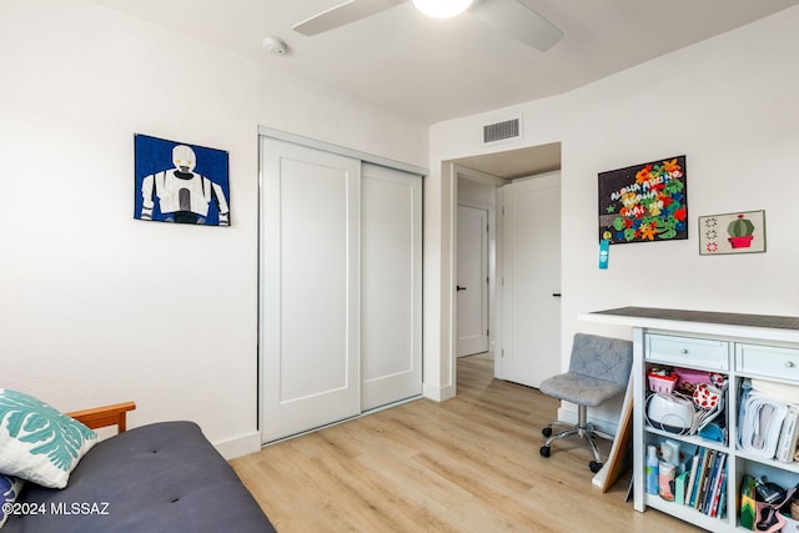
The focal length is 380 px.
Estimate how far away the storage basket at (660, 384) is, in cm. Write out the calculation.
Endpoints: (647, 378), (677, 378)
Actual size ~ 14.7 cm
Size in the image = 677 - 647 = 30 px
Distance from the camera = focal length * actual size / size in the image = 380 * 14.7 / 30 = 186.2 cm
